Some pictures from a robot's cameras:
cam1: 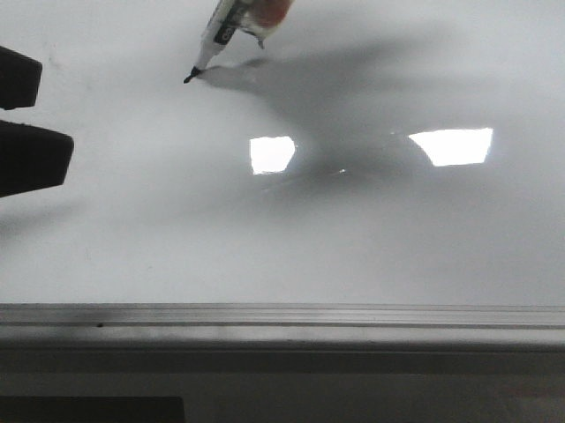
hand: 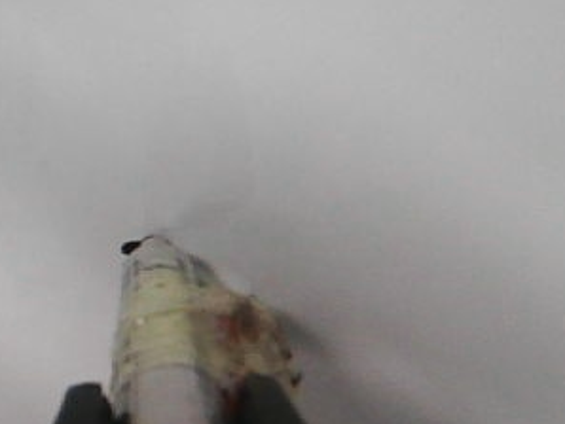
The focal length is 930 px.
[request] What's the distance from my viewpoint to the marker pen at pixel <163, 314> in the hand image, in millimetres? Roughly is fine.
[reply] 128
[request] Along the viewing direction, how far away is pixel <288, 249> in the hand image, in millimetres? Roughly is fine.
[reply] 195
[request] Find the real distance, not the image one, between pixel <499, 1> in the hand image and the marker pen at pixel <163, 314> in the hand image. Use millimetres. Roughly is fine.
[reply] 87
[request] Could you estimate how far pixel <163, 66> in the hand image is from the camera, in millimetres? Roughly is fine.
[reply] 204
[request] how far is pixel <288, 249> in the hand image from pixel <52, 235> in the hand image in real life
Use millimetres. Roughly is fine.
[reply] 64
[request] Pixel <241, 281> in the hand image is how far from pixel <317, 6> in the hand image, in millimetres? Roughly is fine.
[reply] 60
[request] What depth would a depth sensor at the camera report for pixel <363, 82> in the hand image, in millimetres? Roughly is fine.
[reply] 184
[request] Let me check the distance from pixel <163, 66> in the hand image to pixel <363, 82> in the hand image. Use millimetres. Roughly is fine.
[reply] 47
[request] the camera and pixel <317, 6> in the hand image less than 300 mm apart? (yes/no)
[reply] Yes
